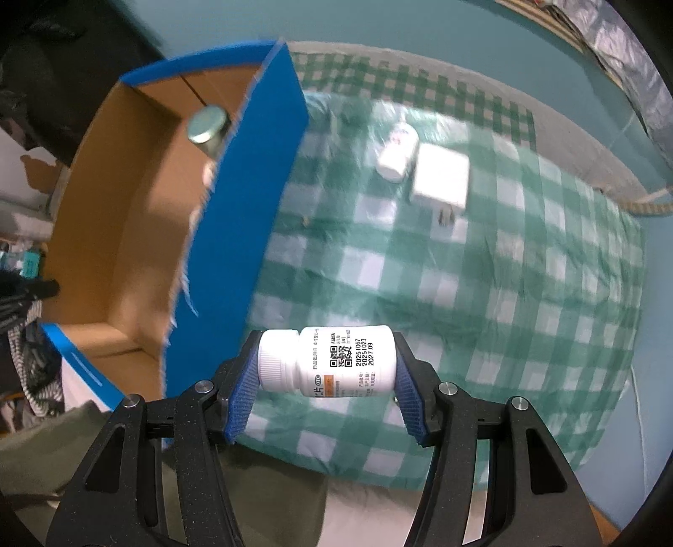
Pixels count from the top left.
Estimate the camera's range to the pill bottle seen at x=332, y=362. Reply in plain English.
Its depth is about 10.1 centimeters.

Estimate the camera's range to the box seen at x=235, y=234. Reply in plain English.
Its depth is about 16.6 centimeters.

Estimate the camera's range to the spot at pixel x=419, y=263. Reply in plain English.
Its depth is about 21.2 centimeters.

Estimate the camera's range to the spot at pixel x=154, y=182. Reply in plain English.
Its depth is about 25.9 centimeters.

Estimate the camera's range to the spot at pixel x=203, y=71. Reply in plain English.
Its depth is about 16.5 centimeters.

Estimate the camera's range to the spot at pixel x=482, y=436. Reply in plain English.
Its depth is about 6.2 centimeters.

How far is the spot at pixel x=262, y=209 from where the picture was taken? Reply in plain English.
19.9 centimeters from the camera.

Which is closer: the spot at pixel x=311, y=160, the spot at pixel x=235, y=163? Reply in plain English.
The spot at pixel x=235, y=163 is closer.

